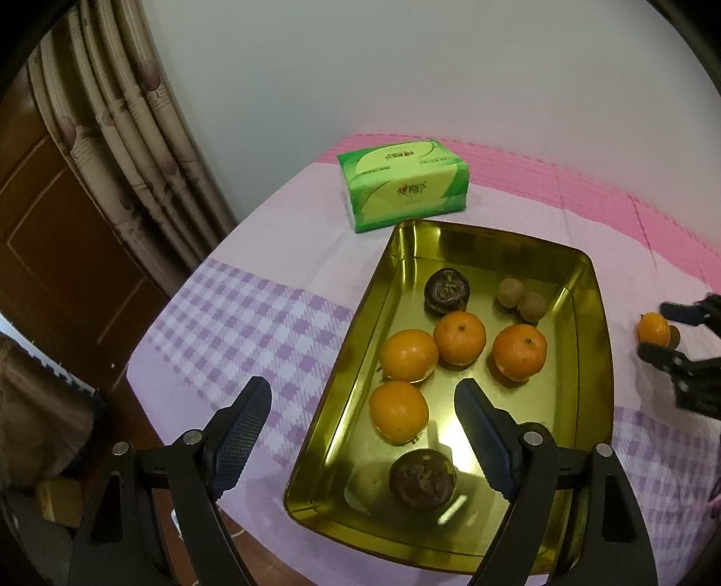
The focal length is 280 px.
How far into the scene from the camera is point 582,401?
147 mm

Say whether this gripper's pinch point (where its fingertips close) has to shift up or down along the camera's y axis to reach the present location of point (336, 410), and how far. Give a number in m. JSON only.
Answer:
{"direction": "down", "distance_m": 0.033}

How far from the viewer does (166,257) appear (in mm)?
845

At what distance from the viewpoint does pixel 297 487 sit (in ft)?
0.410

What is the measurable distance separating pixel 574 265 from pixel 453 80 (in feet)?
1.198

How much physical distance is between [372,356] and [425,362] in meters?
0.047

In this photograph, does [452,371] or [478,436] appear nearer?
[478,436]

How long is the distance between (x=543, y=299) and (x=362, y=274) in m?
0.165

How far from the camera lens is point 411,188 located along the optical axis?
0.264 m

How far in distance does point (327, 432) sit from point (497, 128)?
49.5cm

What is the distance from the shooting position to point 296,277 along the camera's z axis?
275 mm

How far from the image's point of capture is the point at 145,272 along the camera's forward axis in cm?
78.6

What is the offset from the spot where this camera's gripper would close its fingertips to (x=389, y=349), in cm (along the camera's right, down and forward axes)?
(1.8, -0.6, 5.0)

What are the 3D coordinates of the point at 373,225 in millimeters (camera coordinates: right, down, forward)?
(13, -86, 291)

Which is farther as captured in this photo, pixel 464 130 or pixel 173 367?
pixel 464 130

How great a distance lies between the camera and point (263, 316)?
0.253 m

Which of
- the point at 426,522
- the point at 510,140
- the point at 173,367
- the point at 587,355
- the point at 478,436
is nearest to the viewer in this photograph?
the point at 478,436

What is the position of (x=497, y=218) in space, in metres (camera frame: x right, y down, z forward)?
(0.158, -0.100, 0.284)

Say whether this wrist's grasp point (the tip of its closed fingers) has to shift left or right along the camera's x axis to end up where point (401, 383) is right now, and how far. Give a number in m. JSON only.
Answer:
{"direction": "right", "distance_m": 0.025}

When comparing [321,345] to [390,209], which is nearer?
[321,345]

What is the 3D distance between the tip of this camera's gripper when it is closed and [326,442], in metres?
0.063

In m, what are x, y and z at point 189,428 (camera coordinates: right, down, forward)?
(-0.153, 0.110, 0.195)

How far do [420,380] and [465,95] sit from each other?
449mm

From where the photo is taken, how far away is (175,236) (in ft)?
2.691

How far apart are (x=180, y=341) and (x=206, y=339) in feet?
0.133

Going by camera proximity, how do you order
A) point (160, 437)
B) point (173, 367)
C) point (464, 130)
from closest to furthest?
point (160, 437) < point (173, 367) < point (464, 130)

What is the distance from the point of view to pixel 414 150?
10.85 inches
